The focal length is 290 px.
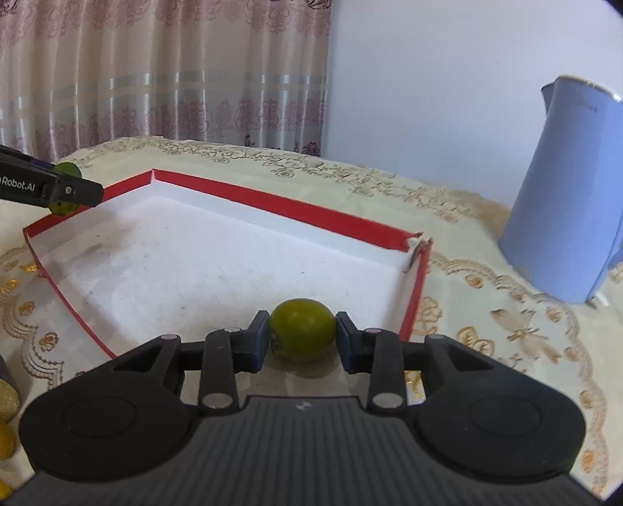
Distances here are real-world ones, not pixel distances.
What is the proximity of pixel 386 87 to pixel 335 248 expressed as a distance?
95.9cm

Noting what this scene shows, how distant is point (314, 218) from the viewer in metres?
0.25

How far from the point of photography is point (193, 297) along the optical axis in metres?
0.19

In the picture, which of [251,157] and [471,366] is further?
[251,157]

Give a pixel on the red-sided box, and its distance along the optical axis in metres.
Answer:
[273, 202], 0.264 metres

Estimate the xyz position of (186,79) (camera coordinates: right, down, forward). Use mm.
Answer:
(-399, -571, 812)

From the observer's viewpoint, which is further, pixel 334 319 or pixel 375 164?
pixel 375 164

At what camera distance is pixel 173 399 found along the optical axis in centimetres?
5.3

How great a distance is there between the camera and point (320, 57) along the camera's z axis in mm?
1050

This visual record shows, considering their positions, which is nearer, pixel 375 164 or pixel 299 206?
pixel 299 206

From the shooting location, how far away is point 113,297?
178 millimetres

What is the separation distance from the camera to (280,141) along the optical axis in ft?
3.85

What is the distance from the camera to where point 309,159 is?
0.49m

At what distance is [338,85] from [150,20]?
791 millimetres

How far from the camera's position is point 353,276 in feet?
0.73

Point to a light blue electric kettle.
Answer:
[565, 195]

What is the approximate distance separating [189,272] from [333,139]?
1.13 meters

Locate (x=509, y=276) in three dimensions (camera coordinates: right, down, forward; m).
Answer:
(0.213, 0.031, 0.243)

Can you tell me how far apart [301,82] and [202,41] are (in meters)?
0.48
